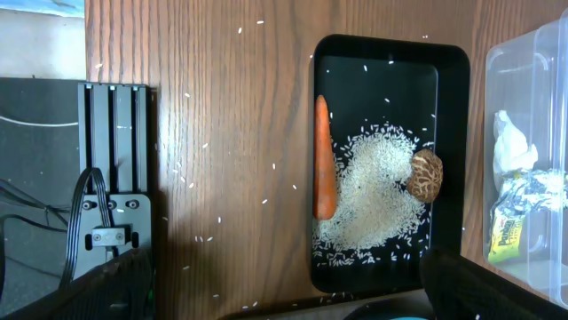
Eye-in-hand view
What's the camera's distance to the carrot near <324, 160>? [cm] Round it.

Approx. 31 cm.

What's the camera's distance to the black tray near <448, 66>? [cm] Round it.

Approx. 34 cm.

What's the camera's distance to the spot at <90, 124>? [cm] Round it.

Approx. 27 cm.

